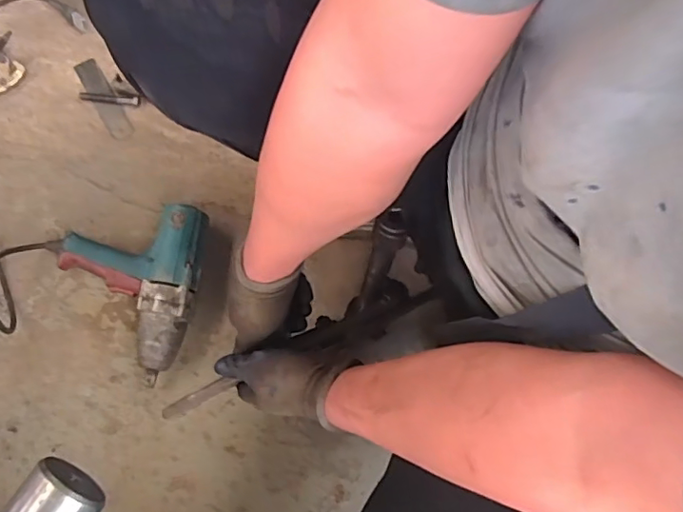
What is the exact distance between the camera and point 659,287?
0.280m

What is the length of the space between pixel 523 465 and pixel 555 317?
0.316 feet

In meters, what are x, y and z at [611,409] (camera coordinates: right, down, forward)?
(0.138, 0.082, 0.306)

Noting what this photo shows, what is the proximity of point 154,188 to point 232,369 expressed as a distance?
0.380m

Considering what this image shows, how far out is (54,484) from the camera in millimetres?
262

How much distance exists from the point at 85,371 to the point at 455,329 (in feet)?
1.795

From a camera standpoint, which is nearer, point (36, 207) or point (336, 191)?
point (336, 191)

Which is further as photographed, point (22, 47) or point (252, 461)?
point (22, 47)

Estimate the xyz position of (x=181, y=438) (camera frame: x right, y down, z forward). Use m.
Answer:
(-0.226, 0.257, 0.723)

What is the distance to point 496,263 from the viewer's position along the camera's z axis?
1.320 feet

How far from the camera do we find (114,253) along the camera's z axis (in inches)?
28.85

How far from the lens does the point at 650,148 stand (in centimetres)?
25.8

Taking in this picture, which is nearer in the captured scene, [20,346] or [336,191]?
[336,191]

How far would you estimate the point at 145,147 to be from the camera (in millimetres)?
813

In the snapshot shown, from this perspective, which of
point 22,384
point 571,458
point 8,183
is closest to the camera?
point 571,458

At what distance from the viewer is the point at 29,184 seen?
788mm

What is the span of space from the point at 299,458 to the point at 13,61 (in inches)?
29.37

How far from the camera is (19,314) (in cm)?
73.3

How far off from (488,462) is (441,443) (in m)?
0.035

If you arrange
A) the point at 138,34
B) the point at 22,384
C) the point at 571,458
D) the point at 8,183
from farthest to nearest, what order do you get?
the point at 8,183
the point at 22,384
the point at 138,34
the point at 571,458

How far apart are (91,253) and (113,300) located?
0.254ft

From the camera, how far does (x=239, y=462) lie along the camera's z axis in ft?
2.380

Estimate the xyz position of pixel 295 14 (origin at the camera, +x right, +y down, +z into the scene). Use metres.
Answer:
(-0.034, -0.162, 0.380)
